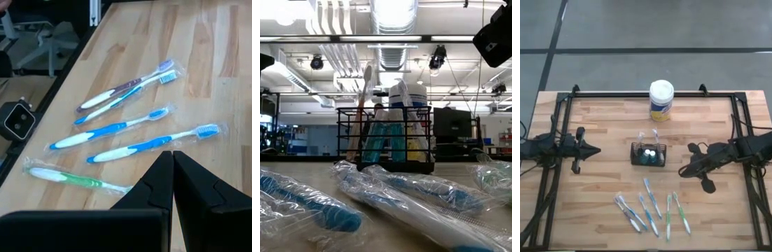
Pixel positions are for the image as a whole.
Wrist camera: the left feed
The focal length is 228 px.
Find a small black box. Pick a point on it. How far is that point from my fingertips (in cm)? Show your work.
Where the fingertips would meet: at (176, 162), depth ≈ 10.9 cm
Small black box: at (17, 120), depth ≈ 33.6 cm
Ahead = object depth - fingertip depth = 33.6 - 10.9 = 22.7 cm
Right of the fingertips ≈ -21.3 cm
Down from the fingertips ≈ -2.3 cm
Total distance = √(ahead² + right² + down²) = √(22.7² + (-21.3)² + (-2.3)²) = 31.2 cm
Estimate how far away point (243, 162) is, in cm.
28.3
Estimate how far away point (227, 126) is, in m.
0.318
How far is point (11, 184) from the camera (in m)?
0.314
